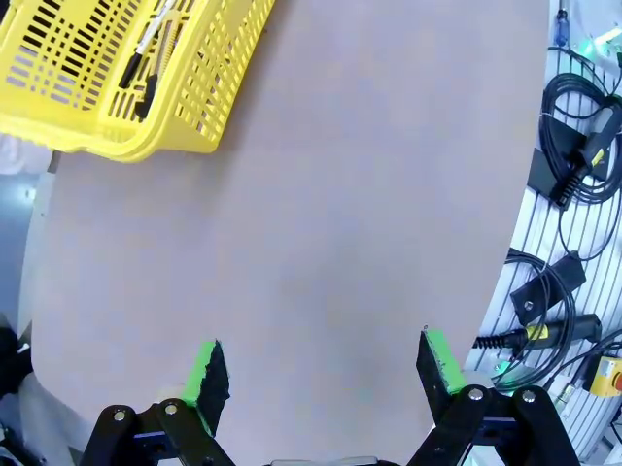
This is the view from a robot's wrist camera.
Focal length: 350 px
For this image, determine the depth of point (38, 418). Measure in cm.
143.3 centimetres.
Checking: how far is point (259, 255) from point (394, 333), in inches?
6.8 inches.
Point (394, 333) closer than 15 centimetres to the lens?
No.
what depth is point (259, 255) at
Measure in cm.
38.3 centimetres.
